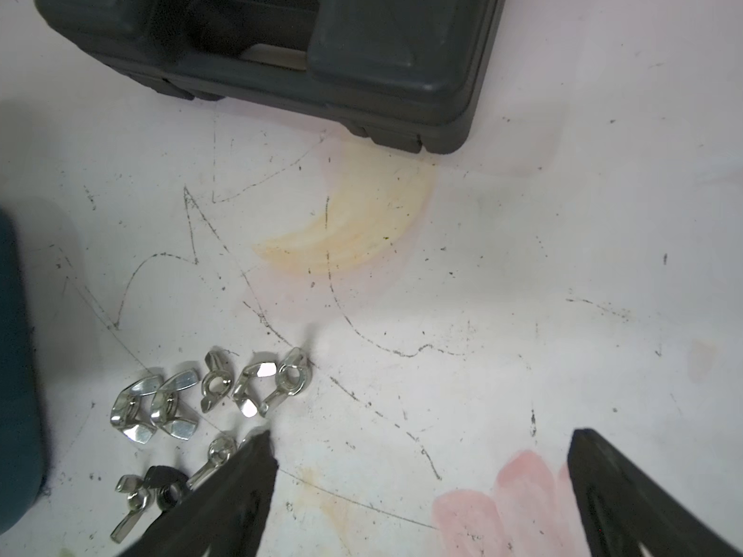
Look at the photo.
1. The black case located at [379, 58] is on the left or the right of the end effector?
left
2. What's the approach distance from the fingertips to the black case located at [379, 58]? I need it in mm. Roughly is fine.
85
